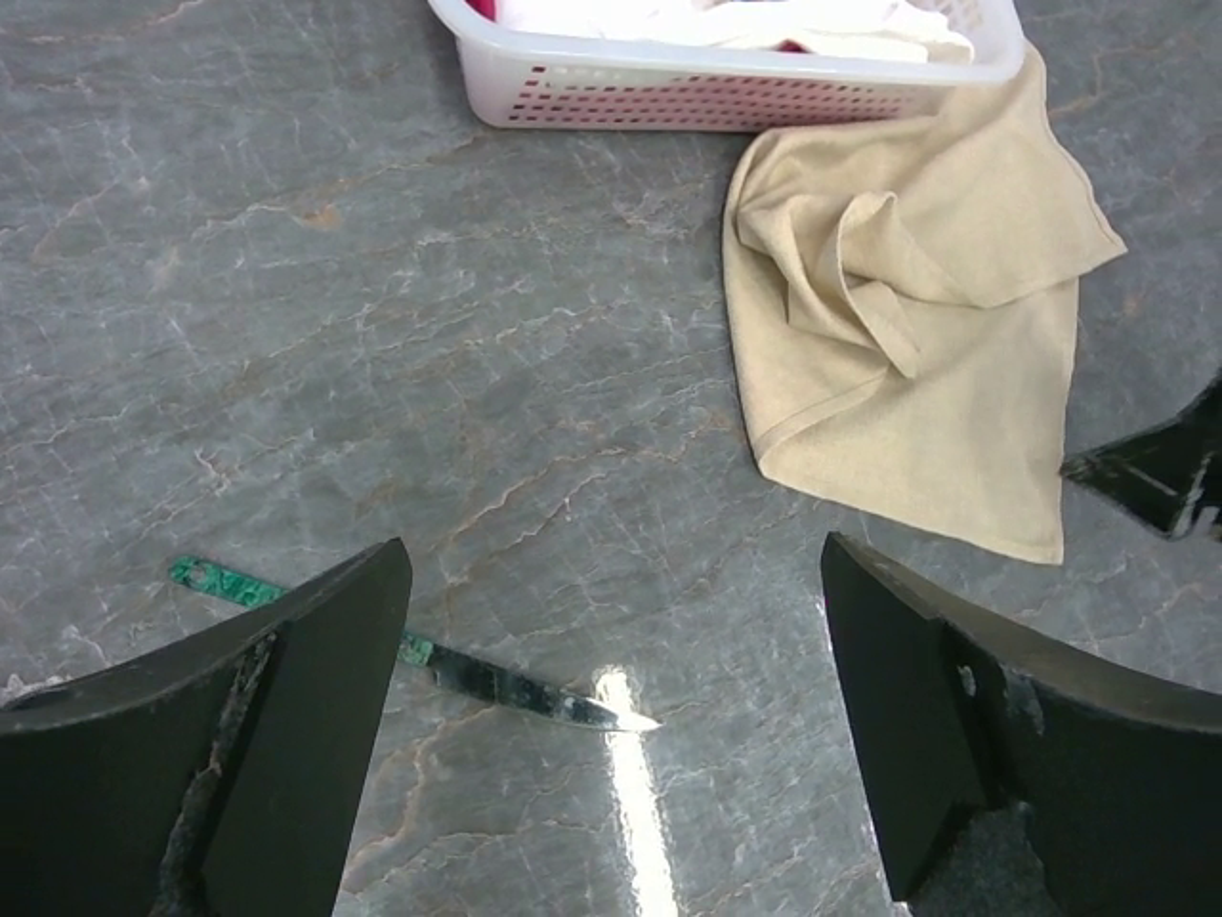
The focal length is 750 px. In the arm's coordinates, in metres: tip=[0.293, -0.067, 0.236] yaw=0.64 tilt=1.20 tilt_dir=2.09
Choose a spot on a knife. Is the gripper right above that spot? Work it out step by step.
Knife: pixel (482, 679)
Going straight down, the gripper lands at: (477, 637)
Offset right in the image ≈ 0.003 m
Offset up in the image ≈ -0.019 m
Image right, in the arm's axes = (cos(yaw), sin(yaw)) = (cos(0.64), sin(0.64)) = (0.802, 0.597)
Image up, in the arm's axes = (-sin(yaw), cos(yaw)) = (-0.597, 0.802)
Move = offset right × image right + offset up × image up = 0.003 × (0.802, 0.597) + (-0.019) × (-0.597, 0.802) = (0.014, -0.013) m
Target = tip + move = (0.293, -0.067) + (0.014, -0.013) = (0.307, -0.080) m
Length of the move = √(0.014² + (-0.013)²) = 0.019 m
Lined up (within 0.02 m)? 0.019 < 0.02, so yes
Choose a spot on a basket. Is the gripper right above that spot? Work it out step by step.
Basket: pixel (527, 81)
Going straight down, the gripper lands at: (477, 637)
Offset right in the image ≈ 0.001 m
Offset up in the image ≈ 0.258 m
Image right, in the arm's axes = (cos(yaw), sin(yaw)) = (cos(0.64), sin(0.64)) = (0.802, 0.597)
Image up, in the arm's axes = (-sin(yaw), cos(yaw)) = (-0.597, 0.802)
Move = offset right × image right + offset up × image up = 0.001 × (0.802, 0.597) + 0.258 × (-0.597, 0.802) = (-0.153, 0.208) m
Target = tip + move = (0.293, -0.067) + (-0.153, 0.208) = (0.140, 0.141) m
Length of the move = √((-0.153)² + 0.208²) = 0.258 m
Lined up (within 0.02 m)? 0.258 ≥ 0.02, so no
